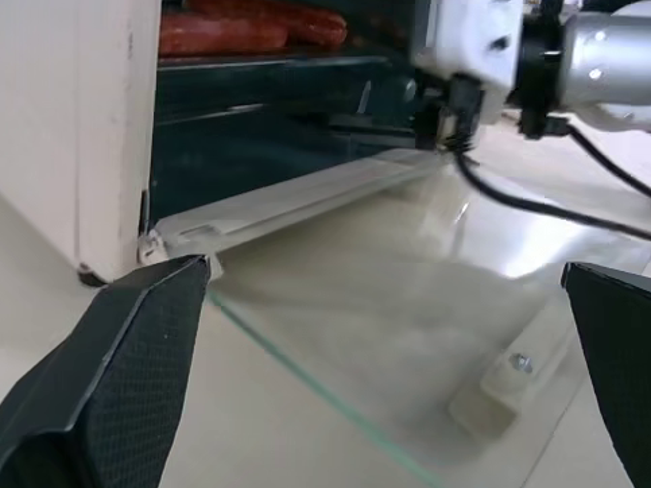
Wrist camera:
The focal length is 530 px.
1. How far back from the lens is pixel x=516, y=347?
Pixel x=516, y=347 sits about 25.0 cm away.
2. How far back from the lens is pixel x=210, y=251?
Pixel x=210, y=251 sits about 21.2 cm away.
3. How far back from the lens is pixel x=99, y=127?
Pixel x=99, y=127 sits about 18.1 cm away.
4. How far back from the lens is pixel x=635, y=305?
Pixel x=635, y=305 sits about 7.8 cm away.
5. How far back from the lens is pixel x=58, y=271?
Pixel x=58, y=271 sits about 23.5 cm away.
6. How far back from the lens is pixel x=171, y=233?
Pixel x=171, y=233 sits about 20.8 cm away.
